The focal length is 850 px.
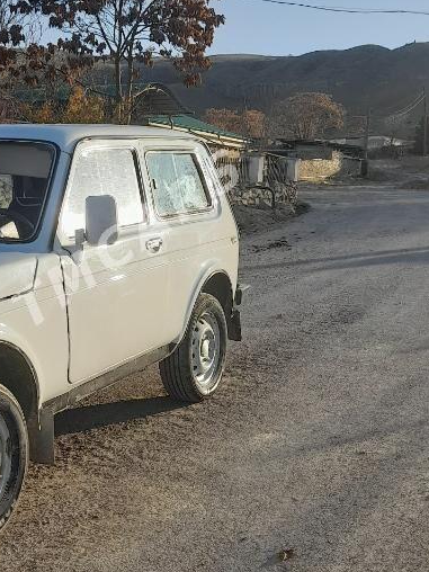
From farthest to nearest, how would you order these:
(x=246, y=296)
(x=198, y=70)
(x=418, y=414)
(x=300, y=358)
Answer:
(x=198, y=70), (x=246, y=296), (x=300, y=358), (x=418, y=414)

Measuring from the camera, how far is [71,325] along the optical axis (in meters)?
4.46

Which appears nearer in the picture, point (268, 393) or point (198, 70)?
point (268, 393)

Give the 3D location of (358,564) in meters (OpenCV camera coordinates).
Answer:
(0.65, 1.26, 3.85)

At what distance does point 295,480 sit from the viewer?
4.86 metres

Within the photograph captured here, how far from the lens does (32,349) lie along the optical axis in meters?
4.13

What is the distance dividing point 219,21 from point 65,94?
22.7ft

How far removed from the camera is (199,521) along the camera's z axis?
4.27 m

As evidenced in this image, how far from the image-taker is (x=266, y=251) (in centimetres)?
1597

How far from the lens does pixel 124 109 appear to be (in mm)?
27170

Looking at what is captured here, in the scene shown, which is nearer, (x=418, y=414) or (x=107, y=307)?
(x=107, y=307)

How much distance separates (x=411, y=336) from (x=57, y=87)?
25.8 meters

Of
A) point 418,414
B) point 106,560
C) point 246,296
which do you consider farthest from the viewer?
point 246,296

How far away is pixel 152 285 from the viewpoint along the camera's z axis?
17.4 ft

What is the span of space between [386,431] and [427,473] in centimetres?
74

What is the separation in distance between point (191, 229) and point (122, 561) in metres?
2.71

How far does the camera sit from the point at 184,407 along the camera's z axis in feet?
20.3

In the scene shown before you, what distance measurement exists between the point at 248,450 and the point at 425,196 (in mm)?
29515

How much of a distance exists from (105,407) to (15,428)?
2.12 m

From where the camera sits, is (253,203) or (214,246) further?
(253,203)

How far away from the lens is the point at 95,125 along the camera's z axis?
5265 mm

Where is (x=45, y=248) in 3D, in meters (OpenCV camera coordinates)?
(-0.88, -0.20, 4.34)

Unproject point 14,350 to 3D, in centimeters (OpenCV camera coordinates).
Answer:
(-97, 31, 403)
